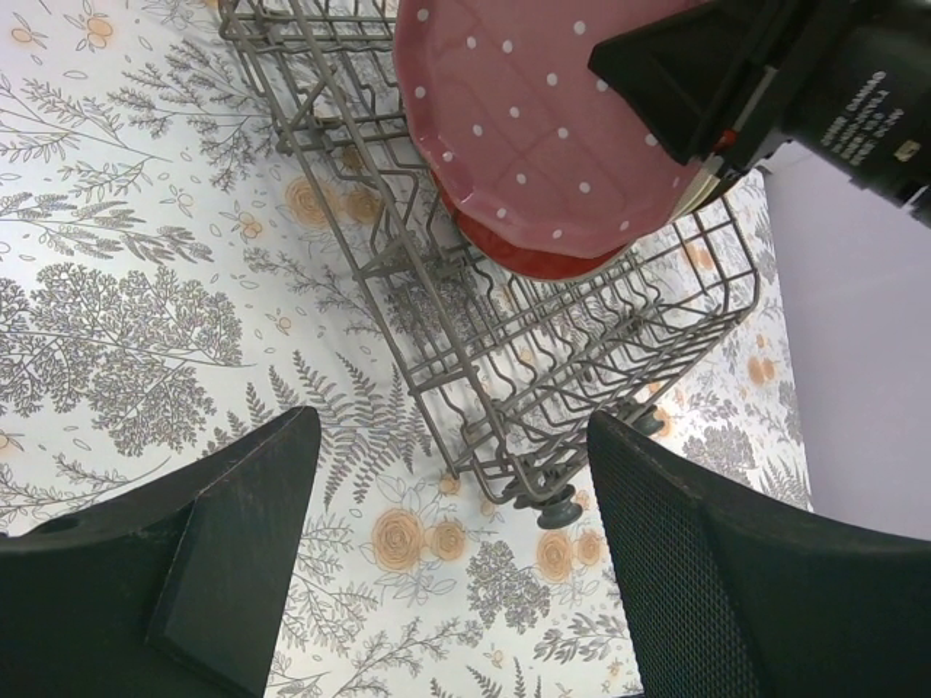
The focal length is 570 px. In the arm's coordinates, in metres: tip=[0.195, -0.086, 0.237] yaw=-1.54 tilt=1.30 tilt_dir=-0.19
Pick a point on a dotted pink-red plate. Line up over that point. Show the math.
Dotted pink-red plate: at (546, 122)
Spot straight below the gripper: (202, 492)
Gap right in the image: about 0.111 m
Gap up in the image: about 0.201 m
Image right, in the arm's axes = (cos(yaw), sin(yaw)) = (cos(-1.54), sin(-1.54)) = (0.031, -1.000)
Image up, in the arm's axes = (-sin(yaw), cos(yaw)) = (1.000, 0.031)
Move = gap right * image right + gap up * image up = 0.111 * (0.031, -1.000) + 0.201 * (1.000, 0.031) = (0.204, -0.105) m
Goal = tip + move = (0.195, -0.086) + (0.204, -0.105) = (0.399, -0.191) m
Length of the move = sqrt(0.204^2 + (-0.105)^2) = 0.229 m
Already lined up (within 0.02 m)? 0.229 >= 0.02, so no
